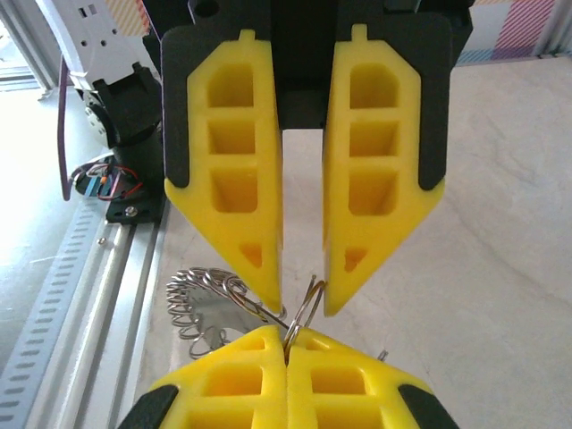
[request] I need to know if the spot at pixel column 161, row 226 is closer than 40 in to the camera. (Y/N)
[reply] Y
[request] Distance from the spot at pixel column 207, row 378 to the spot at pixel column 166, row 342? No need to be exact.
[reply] ~12 in
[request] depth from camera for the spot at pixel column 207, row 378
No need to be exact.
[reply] ~3 in
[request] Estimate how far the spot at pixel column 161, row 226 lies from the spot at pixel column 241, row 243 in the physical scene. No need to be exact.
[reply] ~15 in
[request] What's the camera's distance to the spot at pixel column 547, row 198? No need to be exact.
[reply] ~17 in
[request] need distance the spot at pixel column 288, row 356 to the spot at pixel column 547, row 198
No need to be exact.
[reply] ~19 in
